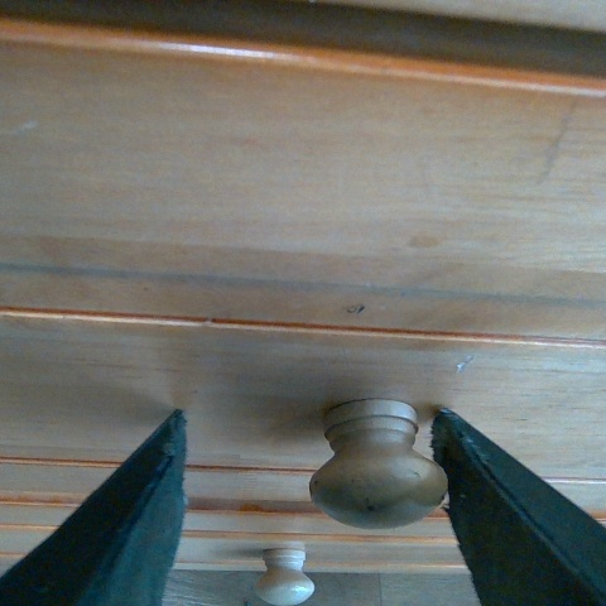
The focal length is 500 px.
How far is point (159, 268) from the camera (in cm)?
6.2
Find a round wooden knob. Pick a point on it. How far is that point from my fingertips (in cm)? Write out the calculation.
Where the fingertips would meet: at (302, 422), depth: about 10.0 cm
Round wooden knob: at (375, 466), depth: about 8.8 cm
Ahead = object depth - fingertip depth = 8.8 - 10.0 = -1.2 cm
Right of the fingertips: about 1.2 cm
Down from the fingertips: about 0.5 cm
Total distance = sqrt(ahead^2 + right^2 + down^2) = sqrt((-1.2)^2 + 1.2^2 + 0.5^2) = 1.8 cm
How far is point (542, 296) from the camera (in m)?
0.066
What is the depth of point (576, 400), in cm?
9.3
